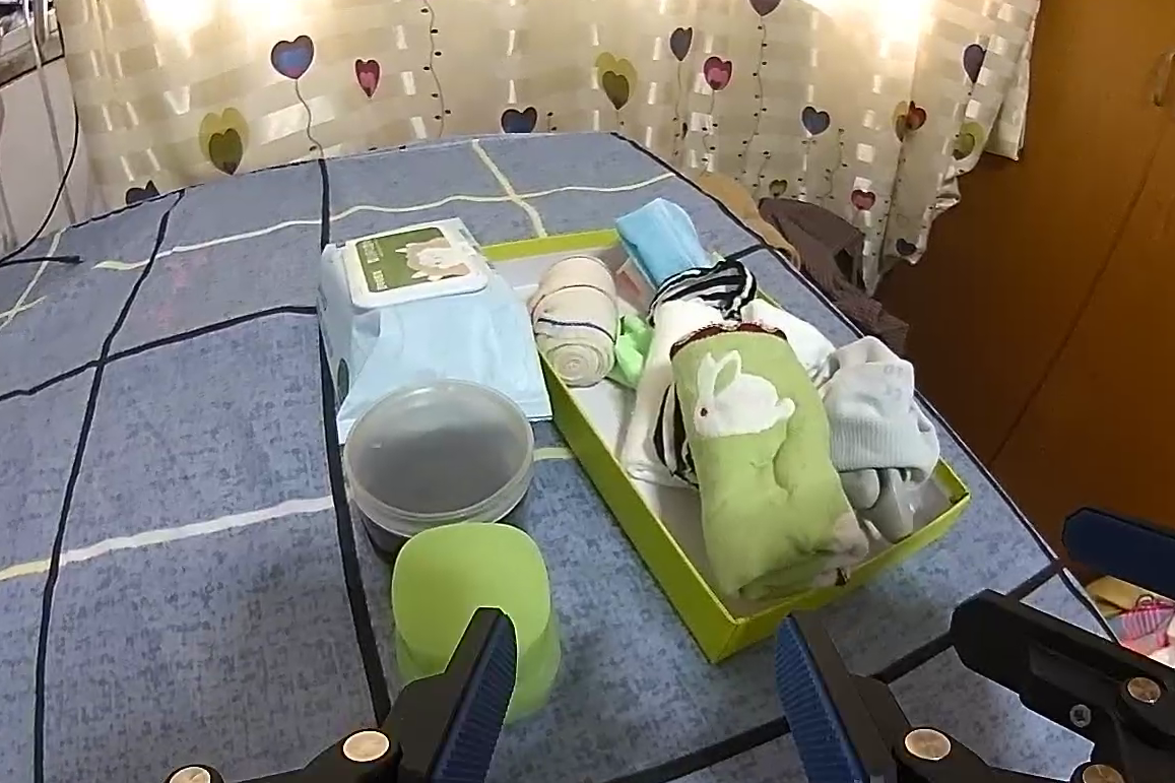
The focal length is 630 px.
Measured across, the green cloth at 782,528 comes to five centimetres.
Of the green lid at 460,570 and the large wooden wardrobe, the one in front from the camera's view is the green lid.
The 3D distance between the large wooden wardrobe at 1137,308 and the green lid at 460,570 comes to ninety-nine centimetres.
